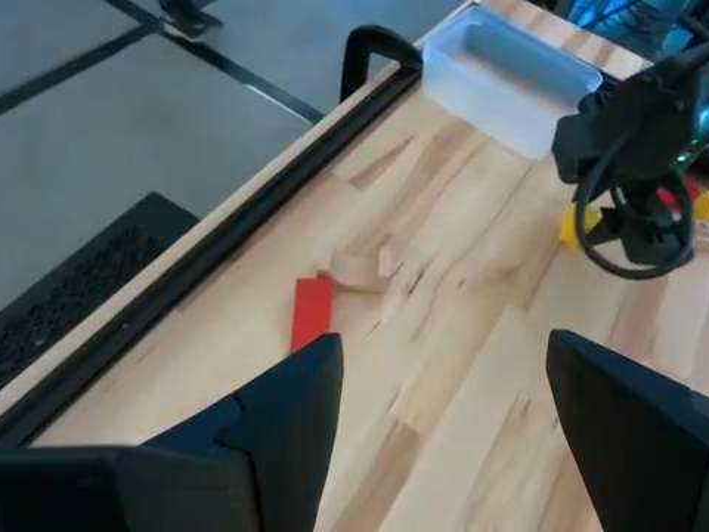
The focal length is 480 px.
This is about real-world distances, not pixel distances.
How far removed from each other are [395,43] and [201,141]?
124.1cm

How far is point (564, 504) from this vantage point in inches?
13.45

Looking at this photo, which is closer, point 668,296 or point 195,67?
point 668,296

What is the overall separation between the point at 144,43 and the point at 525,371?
2.01 m

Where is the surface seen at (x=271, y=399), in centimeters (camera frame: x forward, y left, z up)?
(7.3, 1.2, -2.0)

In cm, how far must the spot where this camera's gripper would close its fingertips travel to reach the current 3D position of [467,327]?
32.0

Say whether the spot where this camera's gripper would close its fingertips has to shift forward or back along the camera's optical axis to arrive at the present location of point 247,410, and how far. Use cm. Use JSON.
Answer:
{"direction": "back", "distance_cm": 3.7}

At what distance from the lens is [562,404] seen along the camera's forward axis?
0.307ft

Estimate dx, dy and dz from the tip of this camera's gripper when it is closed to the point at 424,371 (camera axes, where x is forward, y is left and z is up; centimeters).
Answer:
(28.2, -3.8, -6.7)

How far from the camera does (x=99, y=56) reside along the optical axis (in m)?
1.84

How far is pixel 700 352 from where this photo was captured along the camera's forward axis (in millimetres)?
420

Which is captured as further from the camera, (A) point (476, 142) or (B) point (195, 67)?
(B) point (195, 67)

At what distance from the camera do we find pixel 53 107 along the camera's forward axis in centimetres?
168.3

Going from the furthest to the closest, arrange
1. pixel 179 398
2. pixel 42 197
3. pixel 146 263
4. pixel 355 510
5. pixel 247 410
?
pixel 42 197
pixel 146 263
pixel 179 398
pixel 355 510
pixel 247 410

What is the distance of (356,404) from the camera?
37.2cm

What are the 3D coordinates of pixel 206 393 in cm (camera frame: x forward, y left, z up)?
(36.8, 11.0, -9.6)

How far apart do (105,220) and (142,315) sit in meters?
1.23

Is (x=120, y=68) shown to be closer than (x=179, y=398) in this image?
No

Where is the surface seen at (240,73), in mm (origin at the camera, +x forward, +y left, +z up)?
(1867, 429, 731)

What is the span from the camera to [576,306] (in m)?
0.44

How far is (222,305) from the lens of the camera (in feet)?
1.34

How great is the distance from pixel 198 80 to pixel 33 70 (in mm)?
542

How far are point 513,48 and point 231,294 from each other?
0.46 m

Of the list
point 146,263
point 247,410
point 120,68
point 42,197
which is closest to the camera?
point 247,410

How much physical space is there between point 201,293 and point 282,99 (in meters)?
1.54

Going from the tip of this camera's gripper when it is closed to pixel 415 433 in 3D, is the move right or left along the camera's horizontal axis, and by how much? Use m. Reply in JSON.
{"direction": "right", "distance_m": 0.027}

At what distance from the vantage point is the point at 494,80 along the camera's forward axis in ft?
1.98
